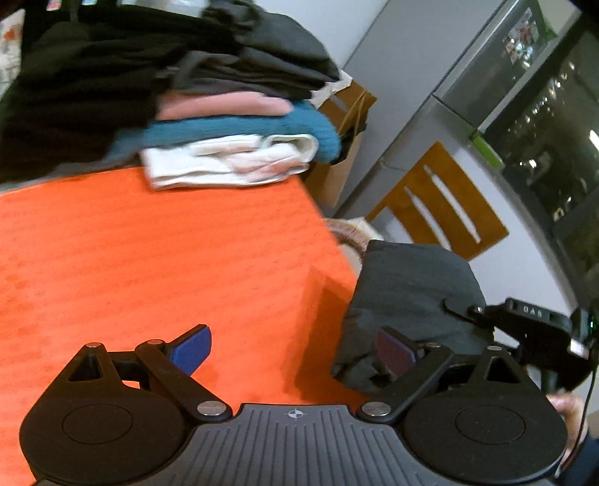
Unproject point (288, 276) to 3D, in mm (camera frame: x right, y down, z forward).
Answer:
(-15, 28, 399)

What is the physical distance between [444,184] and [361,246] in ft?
1.31

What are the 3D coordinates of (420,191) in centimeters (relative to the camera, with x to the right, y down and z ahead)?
(46.3, -24.6, 98.2)

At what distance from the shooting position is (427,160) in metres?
0.94

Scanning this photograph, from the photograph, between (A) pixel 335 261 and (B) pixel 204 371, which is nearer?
(B) pixel 204 371

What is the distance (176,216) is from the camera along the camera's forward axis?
367mm

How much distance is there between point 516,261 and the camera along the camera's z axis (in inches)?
48.97

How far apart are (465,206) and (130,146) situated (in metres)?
0.99

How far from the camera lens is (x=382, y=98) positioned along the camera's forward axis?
1084 millimetres

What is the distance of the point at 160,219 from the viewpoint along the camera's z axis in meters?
0.35

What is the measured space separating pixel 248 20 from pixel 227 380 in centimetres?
45.6

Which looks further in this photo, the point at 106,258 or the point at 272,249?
the point at 272,249

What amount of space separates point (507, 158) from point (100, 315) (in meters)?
1.81

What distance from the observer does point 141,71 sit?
0.789ft

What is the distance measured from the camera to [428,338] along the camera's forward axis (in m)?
0.23

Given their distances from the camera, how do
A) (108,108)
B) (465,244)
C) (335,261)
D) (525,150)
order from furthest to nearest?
(525,150), (465,244), (335,261), (108,108)

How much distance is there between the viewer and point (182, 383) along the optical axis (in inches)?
2.65

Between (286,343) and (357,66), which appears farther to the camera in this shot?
(357,66)

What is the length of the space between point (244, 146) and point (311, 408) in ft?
1.34

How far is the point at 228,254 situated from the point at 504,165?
1619 mm

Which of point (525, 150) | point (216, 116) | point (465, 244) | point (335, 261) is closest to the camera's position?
point (216, 116)

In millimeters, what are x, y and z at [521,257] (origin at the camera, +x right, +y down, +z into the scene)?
(1258, 3, 1214)

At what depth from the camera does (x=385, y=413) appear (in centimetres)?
5.7
